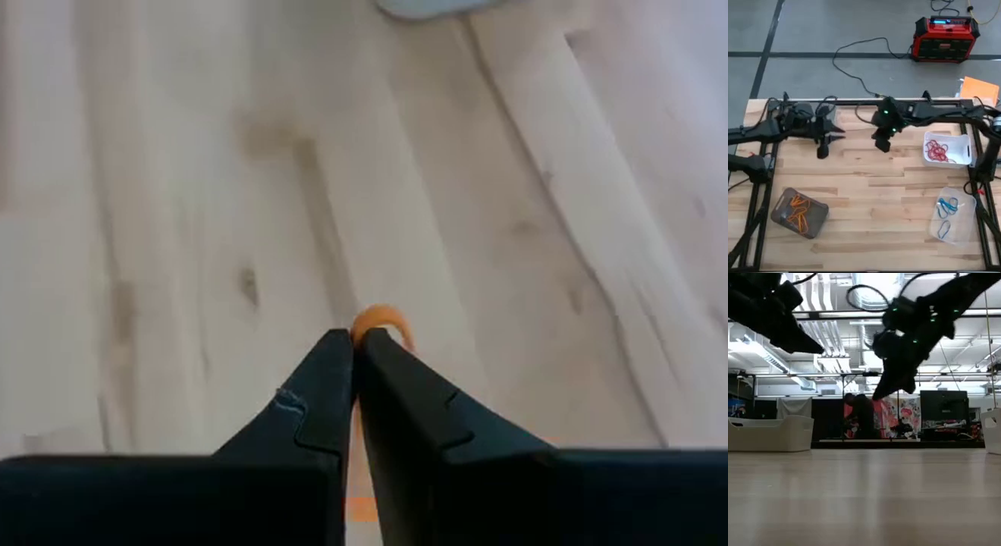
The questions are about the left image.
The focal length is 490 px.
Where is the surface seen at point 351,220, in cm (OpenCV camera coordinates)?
(-0.7, -2.5, 23.6)

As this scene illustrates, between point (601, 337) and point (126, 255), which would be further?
point (126, 255)

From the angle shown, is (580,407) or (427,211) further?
(427,211)

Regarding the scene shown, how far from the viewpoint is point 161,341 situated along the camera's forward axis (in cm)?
23.0

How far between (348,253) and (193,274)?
77 mm

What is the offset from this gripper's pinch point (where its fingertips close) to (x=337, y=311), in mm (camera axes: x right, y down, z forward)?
(-12, 0, 115)

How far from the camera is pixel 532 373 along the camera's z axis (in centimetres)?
21.1

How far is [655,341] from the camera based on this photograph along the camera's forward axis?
0.686ft

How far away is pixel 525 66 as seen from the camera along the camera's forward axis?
0.25 metres

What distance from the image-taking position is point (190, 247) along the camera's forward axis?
241 millimetres

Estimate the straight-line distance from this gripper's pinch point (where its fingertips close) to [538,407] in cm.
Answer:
12.6

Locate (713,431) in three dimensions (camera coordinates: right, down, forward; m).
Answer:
(0.131, 0.060, 0.199)

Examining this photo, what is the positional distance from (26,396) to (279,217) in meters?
0.15

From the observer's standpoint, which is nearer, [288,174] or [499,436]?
[499,436]

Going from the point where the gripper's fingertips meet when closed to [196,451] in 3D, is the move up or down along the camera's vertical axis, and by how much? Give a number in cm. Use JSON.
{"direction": "down", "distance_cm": 6.2}

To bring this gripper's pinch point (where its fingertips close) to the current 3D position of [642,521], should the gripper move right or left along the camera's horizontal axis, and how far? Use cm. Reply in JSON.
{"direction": "right", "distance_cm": 2.1}

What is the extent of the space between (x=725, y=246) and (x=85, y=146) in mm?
316

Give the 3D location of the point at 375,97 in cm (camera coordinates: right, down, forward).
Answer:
(0.5, -8.9, 25.3)

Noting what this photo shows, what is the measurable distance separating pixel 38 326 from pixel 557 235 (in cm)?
25.6

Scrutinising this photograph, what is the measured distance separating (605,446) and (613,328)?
0.154ft

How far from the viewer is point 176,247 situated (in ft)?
0.79

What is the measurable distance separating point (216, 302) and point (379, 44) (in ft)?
0.52

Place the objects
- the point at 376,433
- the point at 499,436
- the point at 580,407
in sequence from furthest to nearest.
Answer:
the point at 580,407, the point at 376,433, the point at 499,436

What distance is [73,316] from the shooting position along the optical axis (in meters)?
0.24

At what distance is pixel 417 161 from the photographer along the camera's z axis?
0.790 feet

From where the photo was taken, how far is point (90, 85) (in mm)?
276

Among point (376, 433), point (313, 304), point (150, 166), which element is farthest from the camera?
point (150, 166)
